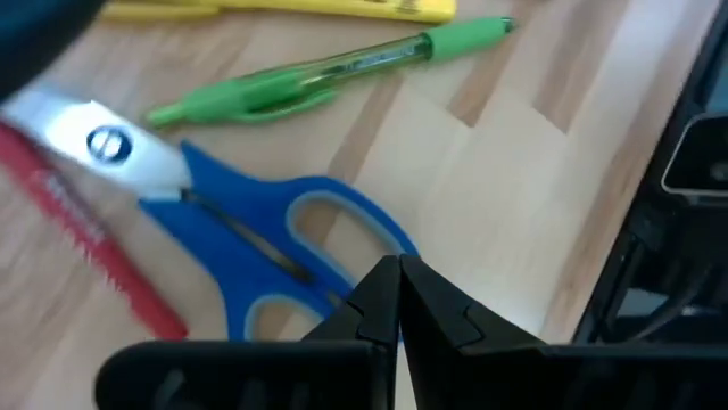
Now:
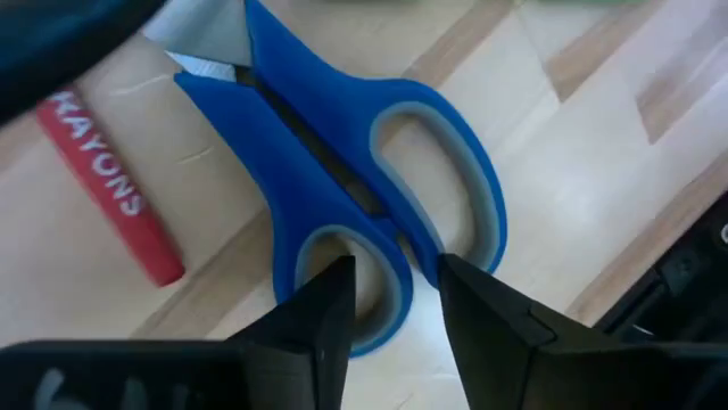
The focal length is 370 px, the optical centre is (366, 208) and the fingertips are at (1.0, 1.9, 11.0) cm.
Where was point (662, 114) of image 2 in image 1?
[564, 105]
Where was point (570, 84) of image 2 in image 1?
[473, 113]
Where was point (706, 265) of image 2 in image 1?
[671, 217]
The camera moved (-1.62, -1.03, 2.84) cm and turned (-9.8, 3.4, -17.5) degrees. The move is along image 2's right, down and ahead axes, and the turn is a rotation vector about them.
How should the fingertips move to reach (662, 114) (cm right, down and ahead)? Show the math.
Same point in image 1: (564, 105)
Lens distortion: small
Corrected for the turn = (564, 105) rotated by (9.8, -3.4, 17.5) degrees = (577, 103)
Parallax in x = 577 − 662 = -85 px
Pixels from centre = 577 − 366 = 211 px
Depth = (focal length × move right − pixels from centre × move ahead) ÷ parallax = (370 × (-1.62) − 211 × 2.84) ÷ (-85) = (-599.4 − 599.24) ÷ (-85) = -1198.64 ÷ (-85) = 14.1 cm
Right of the camera ≈ 11.5 cm
Down from the camera ≈ -3.6 cm
From the fingertips = (right, down, depth) − fingertips = (11.5, -3.6, 14.1) − (1.0, 1.9, 11.0) = (10.5, -5.5, 3.1) cm
Would the fingertips close on that exact spot? no
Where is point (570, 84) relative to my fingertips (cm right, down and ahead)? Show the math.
Same point in image 1: (473, 113)
Lens distortion: small
Corrected for the turn = (473, 113) rotated by (9.8, -3.4, 17.5) degrees = (489, 81)
Parallax in x = 489 − 570 = -81 px
Pixels from centre = 489 − 366 = 123 px
Depth = (focal length × move right − pixels from centre × move ahead) ÷ parallax = (370 × (-1.62) − 123 × 2.84) ÷ (-81) = (-599.4 − 349.32) ÷ (-81) = -948.72 ÷ (-81) = 11.7 cm
Right of the camera = (x − centre x) × depth ÷ focal length = (570 − 366) × 11.7 ÷ 370 = 6.5 cm
Down from the camera = (y − centre y) × depth ÷ focal length = (84 − 208) × 11.7 ÷ 370 = -3.9 cm
From the fingertips = (right, down, depth) − fingertips = (6.5, -3.9, 11.7) − (1.0, 1.9, 11.0) = (5.5, -5.8, 0.7) cm
Would the fingertips close on that exact spot? no
